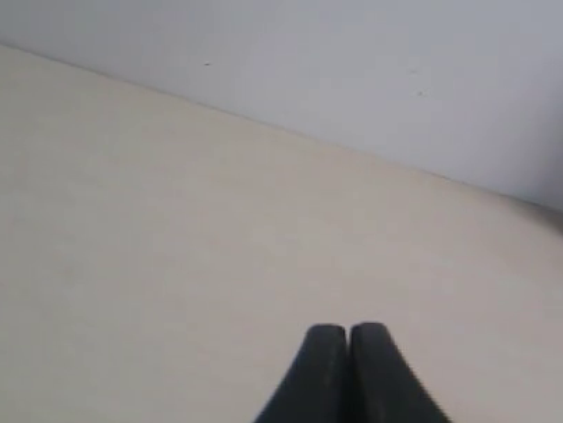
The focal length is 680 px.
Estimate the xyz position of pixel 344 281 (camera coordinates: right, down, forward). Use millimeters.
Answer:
(47, 52, 510)

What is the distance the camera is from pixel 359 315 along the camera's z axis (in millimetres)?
482

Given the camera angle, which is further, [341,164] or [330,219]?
[341,164]

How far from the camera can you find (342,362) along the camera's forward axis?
0.101 metres

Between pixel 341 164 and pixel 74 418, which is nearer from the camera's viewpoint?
pixel 74 418

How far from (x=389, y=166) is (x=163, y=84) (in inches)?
9.61

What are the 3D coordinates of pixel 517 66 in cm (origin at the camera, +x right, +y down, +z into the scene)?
(22.6, -13.9, 63.6)

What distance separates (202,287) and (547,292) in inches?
11.69

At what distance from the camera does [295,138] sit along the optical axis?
27.50 inches

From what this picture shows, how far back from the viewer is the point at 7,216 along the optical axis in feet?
1.567

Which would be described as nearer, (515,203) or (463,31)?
(463,31)

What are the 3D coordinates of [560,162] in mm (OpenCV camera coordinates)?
(287, -51, 684)

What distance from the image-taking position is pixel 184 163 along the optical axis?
59.7cm

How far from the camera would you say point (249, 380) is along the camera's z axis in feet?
1.333

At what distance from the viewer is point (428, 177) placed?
70.4cm

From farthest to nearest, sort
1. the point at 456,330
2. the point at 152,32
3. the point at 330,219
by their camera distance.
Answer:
the point at 152,32
the point at 330,219
the point at 456,330

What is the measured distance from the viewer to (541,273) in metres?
0.595

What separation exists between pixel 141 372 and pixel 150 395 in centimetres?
1.7

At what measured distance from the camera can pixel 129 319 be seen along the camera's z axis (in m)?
0.425

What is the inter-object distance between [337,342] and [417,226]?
51.5 centimetres

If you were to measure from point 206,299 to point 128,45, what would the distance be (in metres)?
0.329

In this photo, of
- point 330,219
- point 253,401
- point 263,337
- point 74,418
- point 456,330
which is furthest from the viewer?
point 330,219

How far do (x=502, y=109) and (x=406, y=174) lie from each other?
0.379ft
